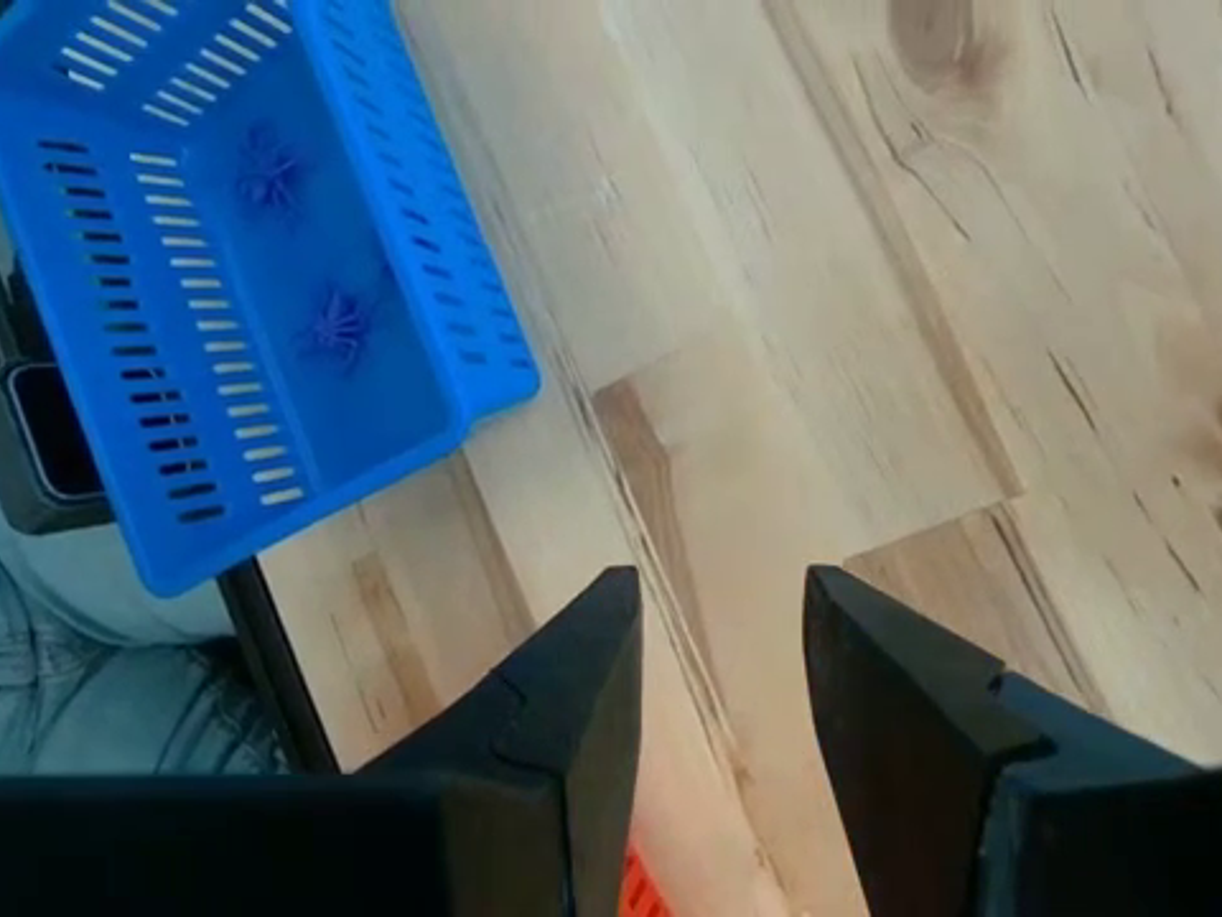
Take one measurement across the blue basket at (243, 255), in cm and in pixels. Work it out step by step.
Real size ~ 11.5 cm
Edge pixels: (44, 319), (450, 155)
Size in the image = sqrt((450 - 44)**2 + (319 - 155)**2) = 438 px
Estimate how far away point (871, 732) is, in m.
0.081
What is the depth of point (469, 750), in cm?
6.0
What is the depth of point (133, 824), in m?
0.034
